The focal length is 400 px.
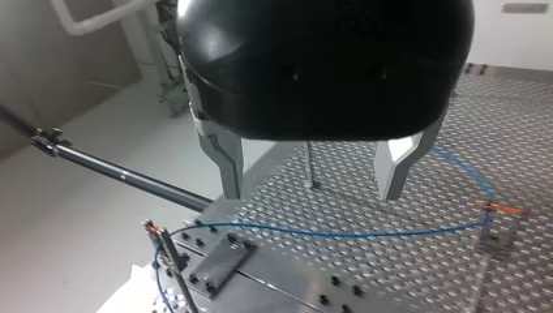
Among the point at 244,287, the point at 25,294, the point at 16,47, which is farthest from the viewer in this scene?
the point at 16,47

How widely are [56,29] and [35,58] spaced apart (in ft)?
0.696

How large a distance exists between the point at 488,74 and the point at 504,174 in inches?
13.26

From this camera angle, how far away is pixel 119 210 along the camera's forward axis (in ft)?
5.936

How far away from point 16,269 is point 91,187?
499mm

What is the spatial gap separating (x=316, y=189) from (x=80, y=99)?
243.8 centimetres

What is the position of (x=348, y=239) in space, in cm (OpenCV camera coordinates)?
(9.6, 10.0, 55.9)

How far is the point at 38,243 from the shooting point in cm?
173.5

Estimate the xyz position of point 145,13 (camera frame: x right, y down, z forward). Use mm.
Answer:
(-695, -796, 2041)

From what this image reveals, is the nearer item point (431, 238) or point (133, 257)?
point (431, 238)

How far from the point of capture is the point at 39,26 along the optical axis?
7.556 ft

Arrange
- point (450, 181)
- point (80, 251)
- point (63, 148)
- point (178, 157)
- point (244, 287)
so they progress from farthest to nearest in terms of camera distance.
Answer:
point (178, 157) → point (80, 251) → point (63, 148) → point (450, 181) → point (244, 287)

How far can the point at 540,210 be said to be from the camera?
0.547m

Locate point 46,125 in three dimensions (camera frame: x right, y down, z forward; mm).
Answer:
(-1469, -269, 2491)

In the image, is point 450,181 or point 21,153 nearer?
point 450,181

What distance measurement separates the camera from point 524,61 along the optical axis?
1248 millimetres

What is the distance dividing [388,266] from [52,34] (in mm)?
2557

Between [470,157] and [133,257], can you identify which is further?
[133,257]

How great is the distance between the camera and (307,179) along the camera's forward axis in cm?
67.6

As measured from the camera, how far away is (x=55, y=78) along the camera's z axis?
2451 millimetres

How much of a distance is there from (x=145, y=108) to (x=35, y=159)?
68.1 centimetres

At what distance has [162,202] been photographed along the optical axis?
1.808 m

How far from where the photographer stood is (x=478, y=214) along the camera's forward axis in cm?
56.0
